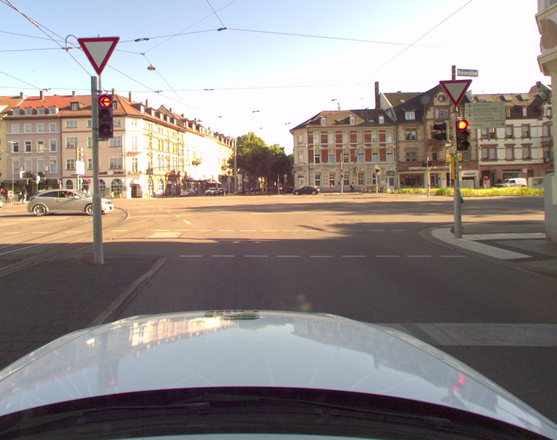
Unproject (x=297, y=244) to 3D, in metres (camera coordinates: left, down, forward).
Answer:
(-0.41, 0.59, 8.58)

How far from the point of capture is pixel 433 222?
535 inches

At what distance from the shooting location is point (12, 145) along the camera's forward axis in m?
50.9

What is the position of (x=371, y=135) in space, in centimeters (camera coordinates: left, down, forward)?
(-1548, -1446, 5931)

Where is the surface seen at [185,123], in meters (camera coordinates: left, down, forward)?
(21.55, -21.93, 72.71)

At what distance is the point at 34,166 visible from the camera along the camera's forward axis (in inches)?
2033

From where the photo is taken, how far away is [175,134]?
68.7 meters

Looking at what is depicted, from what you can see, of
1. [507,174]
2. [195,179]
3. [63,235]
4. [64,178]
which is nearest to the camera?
[63,235]

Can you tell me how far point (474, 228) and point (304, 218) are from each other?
586 cm

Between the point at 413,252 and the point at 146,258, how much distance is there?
5.75m

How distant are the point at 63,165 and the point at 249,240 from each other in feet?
188

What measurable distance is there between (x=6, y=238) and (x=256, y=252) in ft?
25.1

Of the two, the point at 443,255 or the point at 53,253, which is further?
the point at 443,255

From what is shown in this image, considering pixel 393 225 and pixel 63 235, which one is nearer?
pixel 63 235

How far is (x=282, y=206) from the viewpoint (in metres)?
22.0

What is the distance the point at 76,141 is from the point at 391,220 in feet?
185

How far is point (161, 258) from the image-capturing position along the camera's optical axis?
666cm

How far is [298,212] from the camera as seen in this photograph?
1765 centimetres

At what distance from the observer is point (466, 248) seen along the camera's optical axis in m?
8.64

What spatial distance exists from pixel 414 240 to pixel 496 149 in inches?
2513

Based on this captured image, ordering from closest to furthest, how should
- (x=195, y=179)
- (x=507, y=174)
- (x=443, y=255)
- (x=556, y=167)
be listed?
(x=443, y=255)
(x=556, y=167)
(x=507, y=174)
(x=195, y=179)

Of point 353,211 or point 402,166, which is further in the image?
point 402,166

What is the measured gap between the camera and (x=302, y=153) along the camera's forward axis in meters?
59.0
